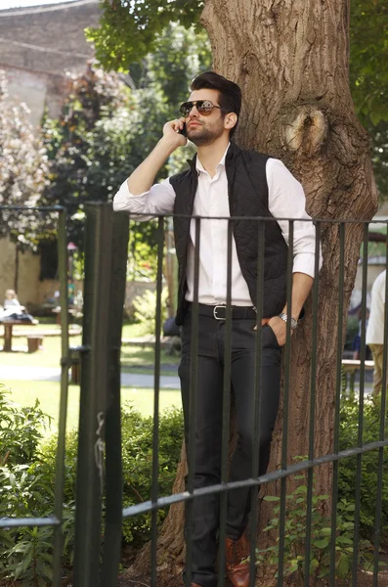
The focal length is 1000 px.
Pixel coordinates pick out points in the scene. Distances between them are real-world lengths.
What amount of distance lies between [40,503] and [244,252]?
4.34ft

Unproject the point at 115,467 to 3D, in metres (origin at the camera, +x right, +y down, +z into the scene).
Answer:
(-0.21, 0.46, 2.67)

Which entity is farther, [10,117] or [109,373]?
[10,117]

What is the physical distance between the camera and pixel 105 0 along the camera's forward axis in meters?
9.20

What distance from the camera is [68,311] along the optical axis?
8.10ft

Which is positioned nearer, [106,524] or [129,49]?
[106,524]

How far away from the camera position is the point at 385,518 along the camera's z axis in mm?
5191

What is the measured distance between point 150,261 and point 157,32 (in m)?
21.6

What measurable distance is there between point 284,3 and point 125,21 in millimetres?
4745

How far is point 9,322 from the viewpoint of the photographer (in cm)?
1652

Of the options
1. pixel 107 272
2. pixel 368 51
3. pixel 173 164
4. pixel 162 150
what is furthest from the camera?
pixel 173 164

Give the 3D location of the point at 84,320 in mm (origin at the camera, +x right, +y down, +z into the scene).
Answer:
(-276, 68, 2514)

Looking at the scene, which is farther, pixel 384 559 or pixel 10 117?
pixel 10 117

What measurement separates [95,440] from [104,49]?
724 centimetres

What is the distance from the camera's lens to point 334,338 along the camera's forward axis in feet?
14.0

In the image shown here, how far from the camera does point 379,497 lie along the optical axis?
3756mm

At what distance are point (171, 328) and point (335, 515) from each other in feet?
48.7

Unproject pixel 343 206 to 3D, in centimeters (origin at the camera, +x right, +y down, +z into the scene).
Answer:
(64, -37, 427)

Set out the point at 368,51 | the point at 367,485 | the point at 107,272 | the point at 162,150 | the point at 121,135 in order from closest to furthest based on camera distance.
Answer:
1. the point at 107,272
2. the point at 162,150
3. the point at 367,485
4. the point at 368,51
5. the point at 121,135

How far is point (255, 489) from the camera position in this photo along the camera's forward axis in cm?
309

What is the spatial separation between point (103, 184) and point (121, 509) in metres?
31.5

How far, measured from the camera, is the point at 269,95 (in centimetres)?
439

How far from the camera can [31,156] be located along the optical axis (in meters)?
36.1
